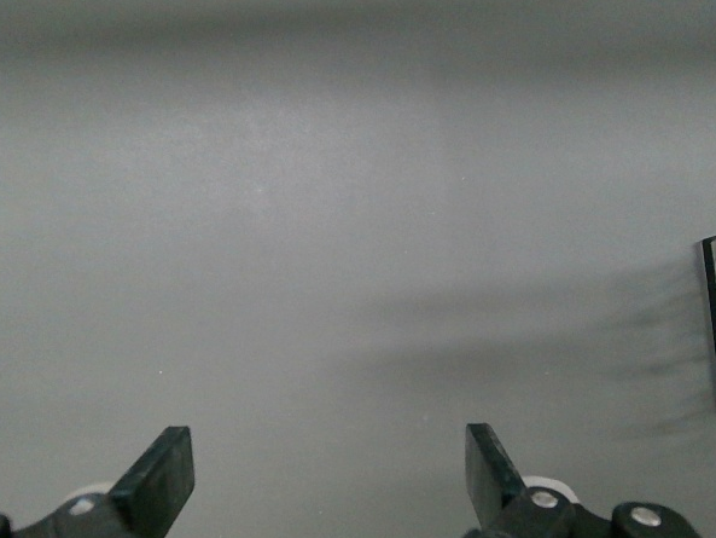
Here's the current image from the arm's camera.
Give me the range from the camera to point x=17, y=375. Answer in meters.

0.567 meters

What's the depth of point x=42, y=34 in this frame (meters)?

0.516 meters

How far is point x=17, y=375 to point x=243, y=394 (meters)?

0.278 meters

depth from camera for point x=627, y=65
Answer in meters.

0.518 meters

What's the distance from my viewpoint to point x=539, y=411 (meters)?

0.571 meters

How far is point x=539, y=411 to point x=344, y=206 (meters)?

0.346 meters

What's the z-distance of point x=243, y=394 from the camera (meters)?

0.570 meters

